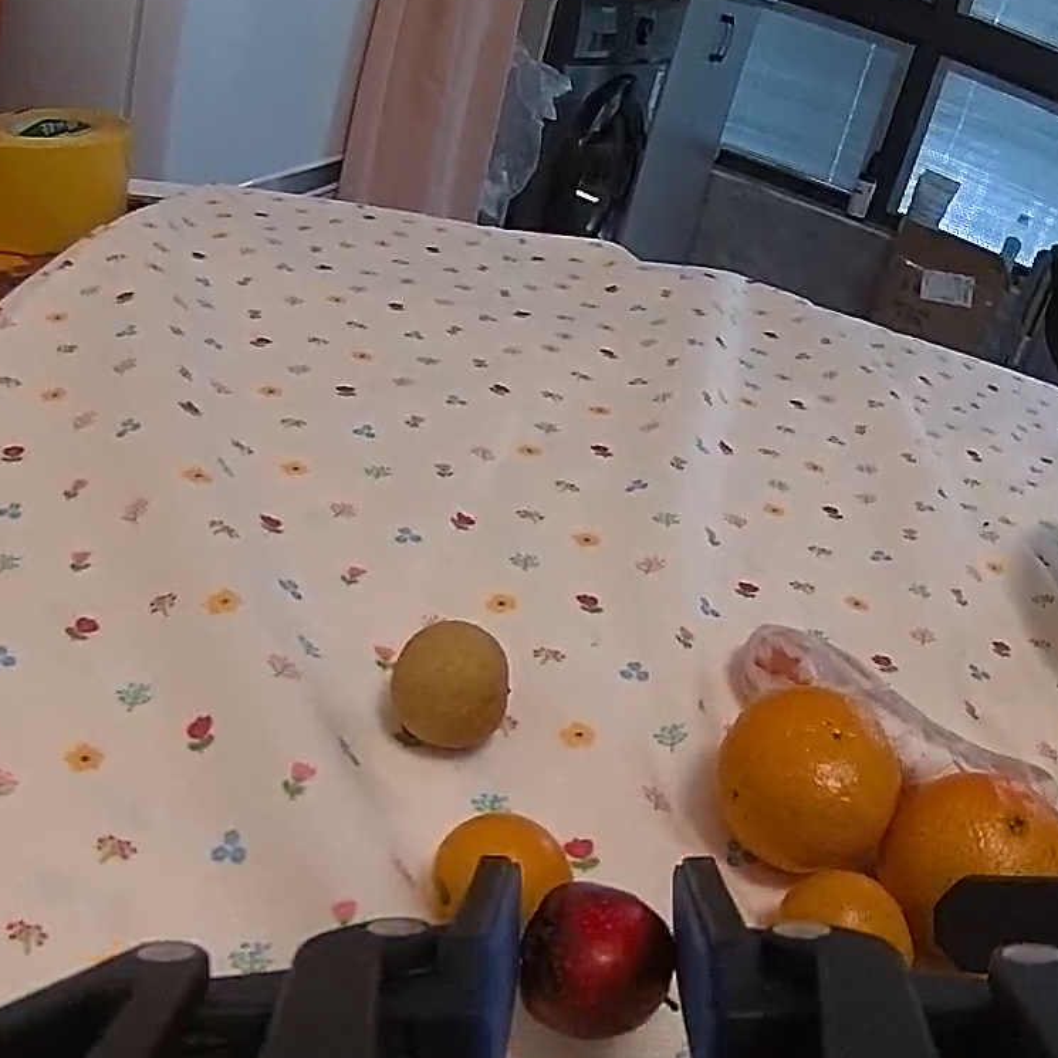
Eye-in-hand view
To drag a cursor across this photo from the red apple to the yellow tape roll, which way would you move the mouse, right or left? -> Left
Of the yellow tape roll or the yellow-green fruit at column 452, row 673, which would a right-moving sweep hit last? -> The yellow-green fruit
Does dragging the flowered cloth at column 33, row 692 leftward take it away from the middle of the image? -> Yes
